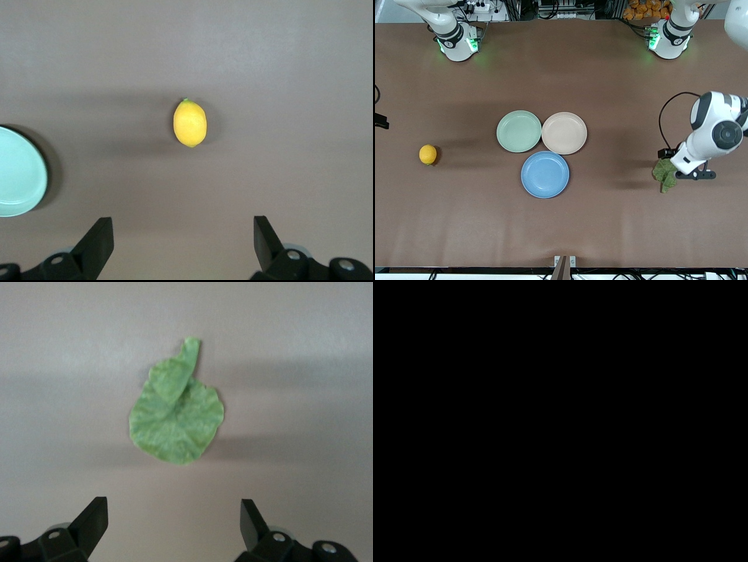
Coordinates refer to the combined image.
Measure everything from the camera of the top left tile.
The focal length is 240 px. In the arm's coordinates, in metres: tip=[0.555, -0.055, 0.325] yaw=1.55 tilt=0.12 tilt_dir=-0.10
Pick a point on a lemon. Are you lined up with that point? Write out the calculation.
Lemon: pixel (189, 122)
Spot straight below the gripper: (193, 130)
Gap right in the picture ≈ -0.007 m
Gap up in the picture ≈ 0.013 m
Picture right, in the arm's axes = (cos(yaw), sin(yaw)) = (cos(1.55), sin(1.55)) = (0.021, 1.000)
Picture up, in the arm's axes = (-sin(yaw), cos(yaw)) = (-1.000, 0.021)
Move = gap right * picture right + gap up * picture up = -0.007 * (0.021, 1.000) + 0.013 * (-1.000, 0.021) = (-0.013, -0.007) m
Target = tip + move = (0.555, -0.055) + (-0.013, -0.007) = (0.542, -0.062) m
Length of the move = sqrt((-0.013)^2 + (-0.007)^2) = 0.015 m
Lined up (within 0.02 m)? 0.015 < 0.02, so yes
